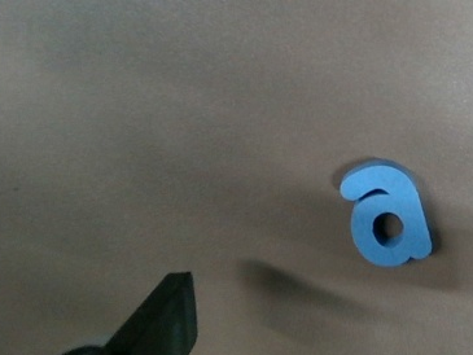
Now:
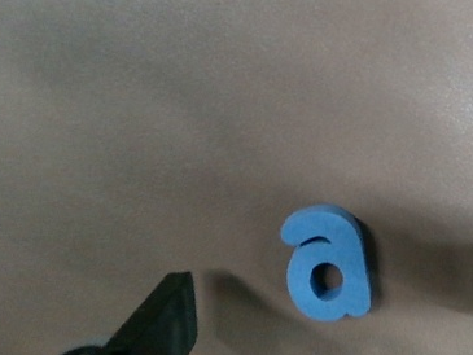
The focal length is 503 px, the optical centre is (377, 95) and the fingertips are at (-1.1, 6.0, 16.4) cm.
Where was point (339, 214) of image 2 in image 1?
[394, 167]
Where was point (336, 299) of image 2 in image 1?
[398, 245]
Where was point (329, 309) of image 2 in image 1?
[393, 254]
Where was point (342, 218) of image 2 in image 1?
[397, 169]
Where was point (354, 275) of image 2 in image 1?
[413, 221]
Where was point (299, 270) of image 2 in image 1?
[362, 222]
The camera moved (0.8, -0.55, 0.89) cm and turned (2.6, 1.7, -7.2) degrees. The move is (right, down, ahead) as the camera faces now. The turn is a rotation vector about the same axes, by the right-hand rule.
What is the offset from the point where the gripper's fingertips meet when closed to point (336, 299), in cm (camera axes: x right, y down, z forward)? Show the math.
Match in image 1: (398, 245)
Lens distortion: small
Corrected for the turn = (398, 245) rotated by (-2.6, -1.7, 7.2) degrees = (363, 271)
Shift in y = 271 - 299 = -28 px
Pixels from centre = 271 - 95 = 176 px
Depth = (focal length × move down - pixels from centre × move ahead) / shift = (503 × (-0.55) - 176 × 0.89) / (-28) = (-276.65 - 156.64) / (-28) = -433.29 / (-28) = 15.5 cm
Right of the camera = (x - centre x) × depth / focal length = (336 - 377) × 15.5 / 503 = -1.3 cm
Down from the camera = (y - centre y) × depth / focal length = (299 - 95) × 15.5 / 503 = 6.3 cm
From the fingertips = (right, down, depth) - fingertips = (-1.3, 6.3, 15.5) - (-1.1, 6.0, 16.4) = (-0.2, 0.3, -0.9) cm
Between the fingers? yes
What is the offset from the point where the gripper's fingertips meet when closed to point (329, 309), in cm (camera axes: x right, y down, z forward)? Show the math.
Match in image 1: (393, 254)
Lens distortion: small
Corrected for the turn = (393, 254) rotated by (-2.6, -1.7, 7.2) degrees = (356, 279)
Shift in y = 279 - 309 = -30 px
Pixels from centre = 279 - 95 = 184 px
Depth = (focal length × move down - pixels from centre × move ahead) / shift = (503 × (-0.55) - 184 × 0.89) / (-30) = (-276.65 - 163.76) / (-30) = -440.41 / (-30) = 14.7 cm
Right of the camera = (x - centre x) × depth / focal length = (329 - 377) × 14.7 / 503 = -1.4 cm
Down from the camera = (y - centre y) × depth / focal length = (309 - 95) × 14.7 / 503 = 6.3 cm
From the fingertips = (right, down, depth) - fingertips = (-1.4, 6.3, 14.7) - (-1.1, 6.0, 16.4) = (-0.3, 0.3, -1.7) cm
Between the fingers? yes
